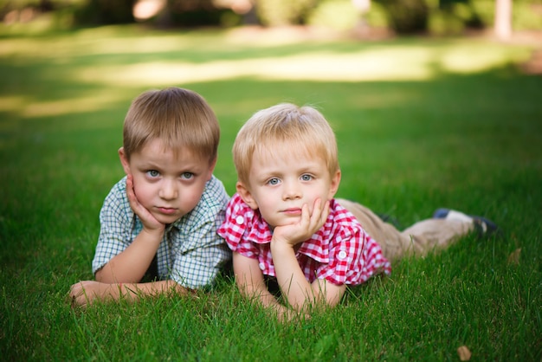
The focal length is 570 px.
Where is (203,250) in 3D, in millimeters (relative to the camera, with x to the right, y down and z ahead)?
(-362, 376, 3076)

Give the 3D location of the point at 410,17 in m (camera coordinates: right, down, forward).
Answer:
(7.27, -8.48, 29.64)

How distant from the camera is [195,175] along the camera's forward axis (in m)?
2.95

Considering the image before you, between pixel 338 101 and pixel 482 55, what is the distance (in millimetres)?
10027

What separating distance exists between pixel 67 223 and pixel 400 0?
28894 millimetres

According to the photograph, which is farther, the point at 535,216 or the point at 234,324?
the point at 535,216

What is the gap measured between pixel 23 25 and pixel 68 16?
10.1 feet

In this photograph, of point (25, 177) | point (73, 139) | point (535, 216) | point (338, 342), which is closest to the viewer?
point (338, 342)

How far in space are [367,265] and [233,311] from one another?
0.89 m

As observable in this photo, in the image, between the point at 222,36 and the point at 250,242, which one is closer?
the point at 250,242

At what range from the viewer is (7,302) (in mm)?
2736

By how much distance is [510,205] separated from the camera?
4.52m

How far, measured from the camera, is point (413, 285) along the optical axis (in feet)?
9.55

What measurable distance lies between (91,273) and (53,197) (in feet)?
5.68

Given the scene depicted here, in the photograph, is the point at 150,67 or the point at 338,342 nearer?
the point at 338,342

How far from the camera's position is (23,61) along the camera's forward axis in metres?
21.9

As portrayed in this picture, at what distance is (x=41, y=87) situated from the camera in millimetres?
15461

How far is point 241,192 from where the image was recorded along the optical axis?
297 cm

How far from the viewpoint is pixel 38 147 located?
26.1ft

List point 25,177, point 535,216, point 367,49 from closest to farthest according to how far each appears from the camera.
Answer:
point 535,216
point 25,177
point 367,49

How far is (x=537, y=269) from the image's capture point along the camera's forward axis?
3.19m

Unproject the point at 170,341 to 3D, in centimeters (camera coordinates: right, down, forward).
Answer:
(-41, 66, 236)

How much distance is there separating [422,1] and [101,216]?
30.2 m
